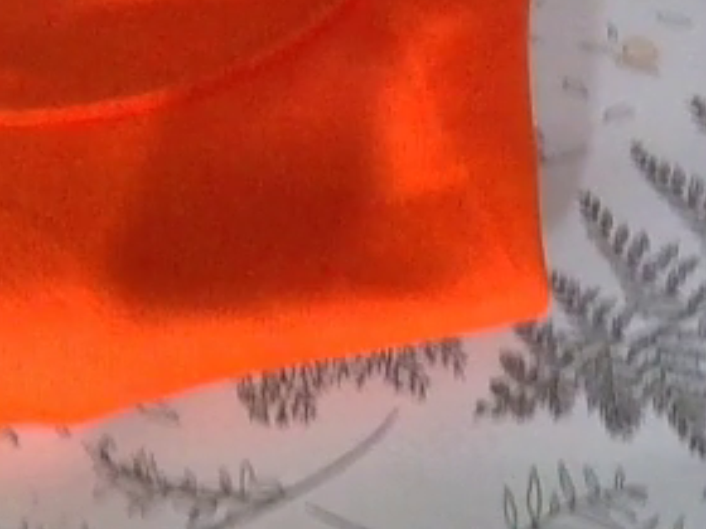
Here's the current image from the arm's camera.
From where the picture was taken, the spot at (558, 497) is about 155 millimetres away.
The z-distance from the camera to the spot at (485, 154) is 167 millimetres.
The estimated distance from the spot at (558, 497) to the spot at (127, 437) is 73 millimetres.
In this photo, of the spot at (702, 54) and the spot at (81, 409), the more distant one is the spot at (702, 54).
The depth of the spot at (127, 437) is 171 millimetres.
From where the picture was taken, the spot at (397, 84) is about 178 millimetres away.
